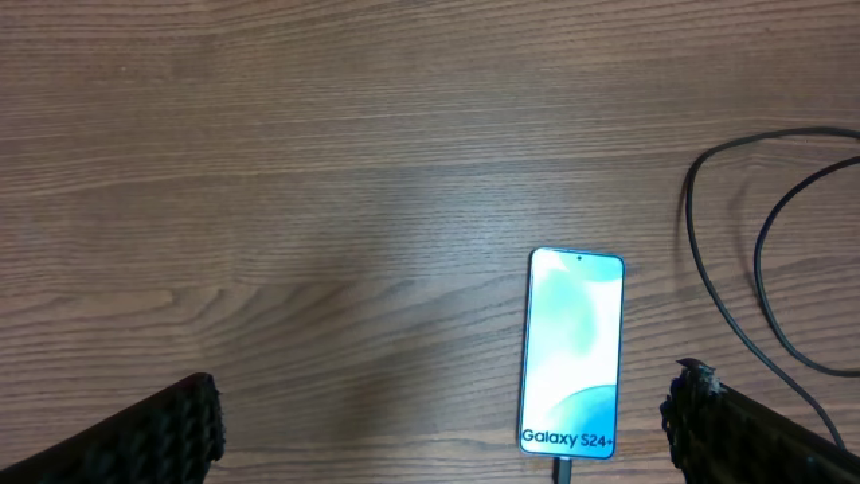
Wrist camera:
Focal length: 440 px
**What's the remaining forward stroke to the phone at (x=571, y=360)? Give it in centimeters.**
Something like 19.5 centimeters.

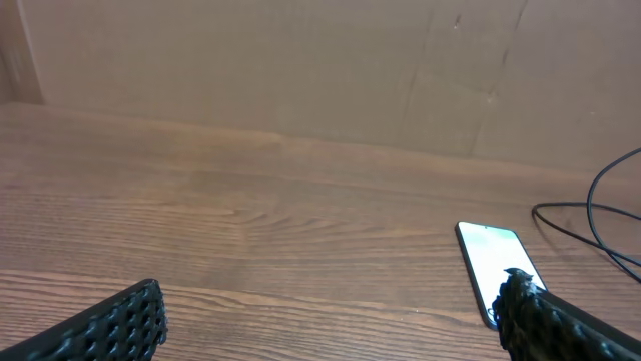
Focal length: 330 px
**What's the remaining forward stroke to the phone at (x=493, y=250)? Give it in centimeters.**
Something like 23.6 centimeters.

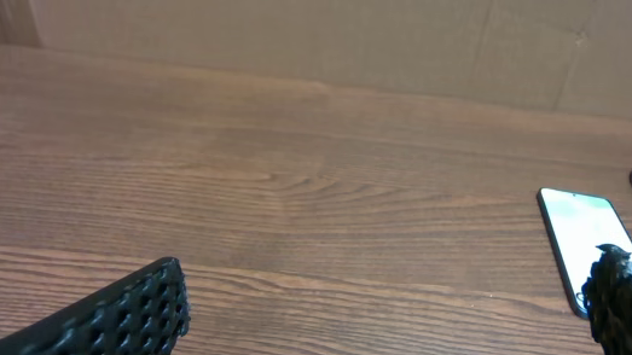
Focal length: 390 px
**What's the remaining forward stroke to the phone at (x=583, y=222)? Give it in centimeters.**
Something like 23.6 centimeters.

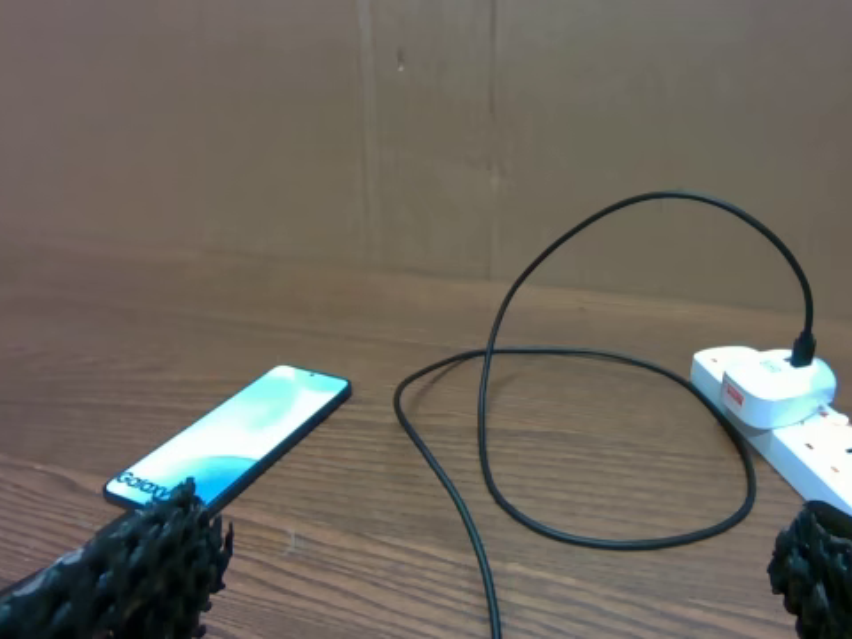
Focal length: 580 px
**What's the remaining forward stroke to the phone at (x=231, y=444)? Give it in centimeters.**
Something like 23.8 centimeters.

